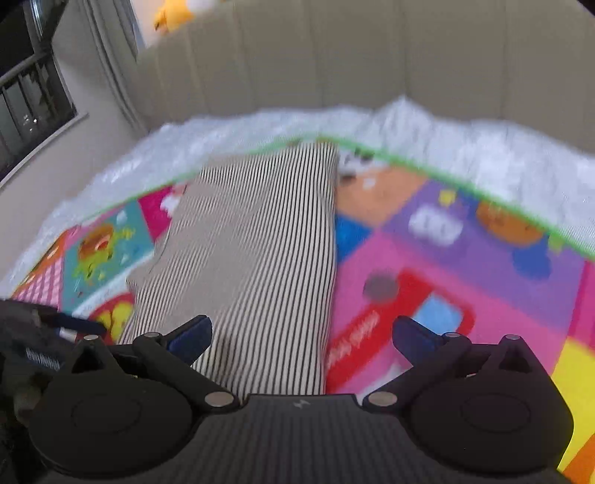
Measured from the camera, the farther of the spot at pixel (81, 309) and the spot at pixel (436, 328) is the spot at pixel (81, 309).
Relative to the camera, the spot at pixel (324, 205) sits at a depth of 243 mm.
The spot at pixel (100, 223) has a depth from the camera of 404 mm.
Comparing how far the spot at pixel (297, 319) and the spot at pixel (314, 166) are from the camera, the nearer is the spot at pixel (297, 319).
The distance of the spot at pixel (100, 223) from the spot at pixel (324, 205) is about 414 mm.
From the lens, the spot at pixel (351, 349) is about 173 mm away.
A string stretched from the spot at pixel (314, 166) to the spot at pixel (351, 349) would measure 180 mm.
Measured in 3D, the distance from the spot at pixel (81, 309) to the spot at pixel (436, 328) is 379 mm.
